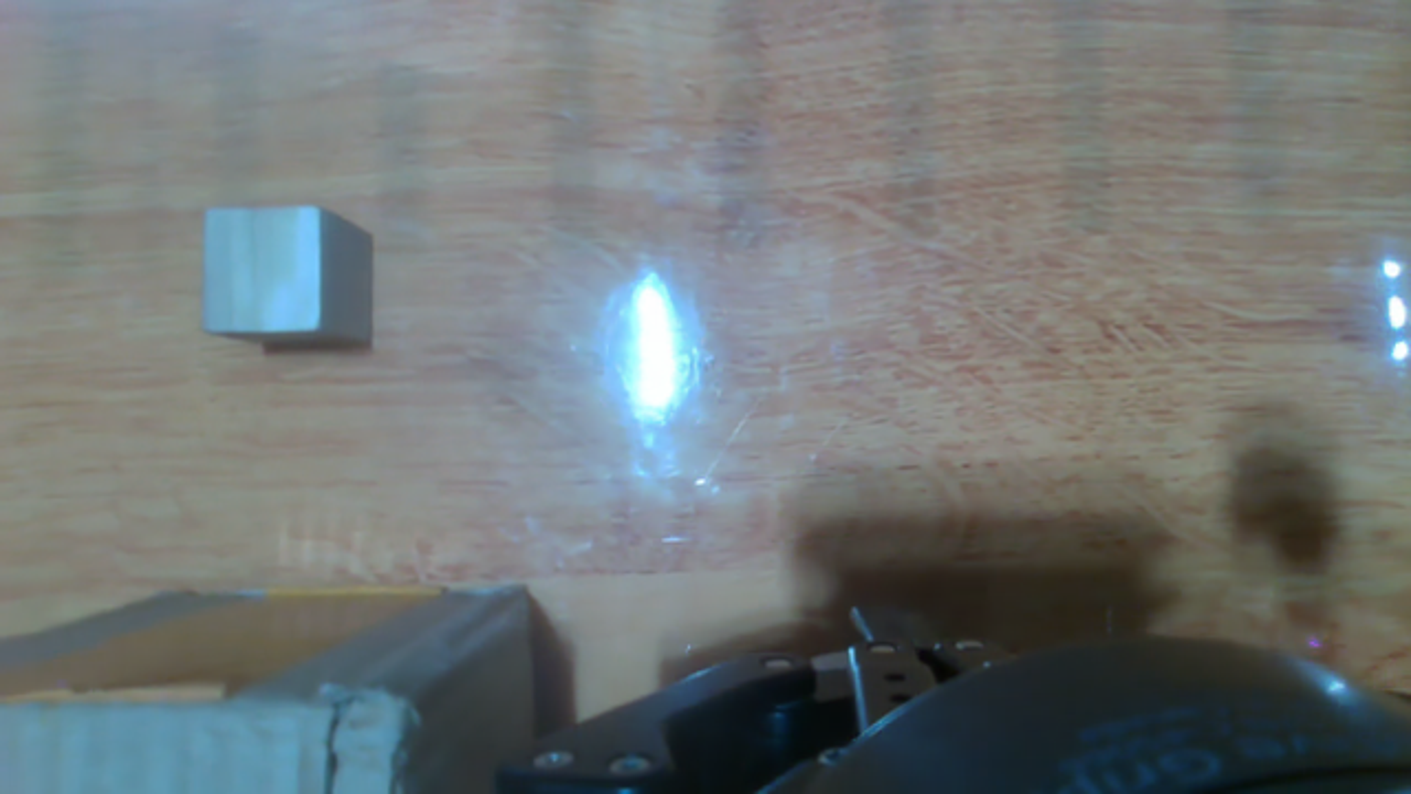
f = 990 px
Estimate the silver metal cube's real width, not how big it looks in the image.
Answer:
Approximately 39 millimetres.
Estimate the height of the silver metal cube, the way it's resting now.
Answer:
I'd say 30 millimetres.
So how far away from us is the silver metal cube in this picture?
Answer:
That's 236 millimetres.
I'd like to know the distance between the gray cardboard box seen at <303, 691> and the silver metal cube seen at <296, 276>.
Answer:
About 115 millimetres.
